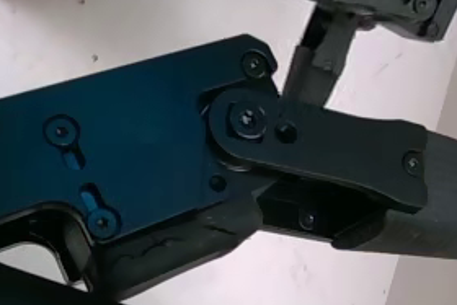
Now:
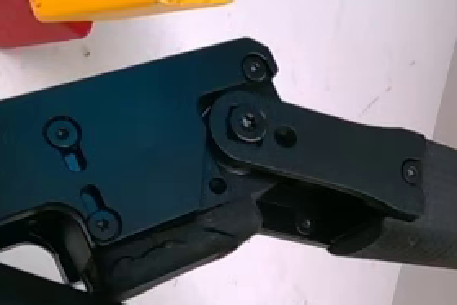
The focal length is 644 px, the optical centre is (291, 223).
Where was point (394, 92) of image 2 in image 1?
[404, 59]
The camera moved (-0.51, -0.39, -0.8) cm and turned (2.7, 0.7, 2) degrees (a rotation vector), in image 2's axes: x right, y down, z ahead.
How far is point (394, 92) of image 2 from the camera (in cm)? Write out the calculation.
In image 1: (404, 59)
Lens distortion: small
With the camera's turn undone = (404, 59) rotated by (-2.7, -0.7, -2) degrees = (390, 88)
Disparity in x = 390 - 394 = -4 px, too small to triangulate
Depth by eye ~ 74.5 cm
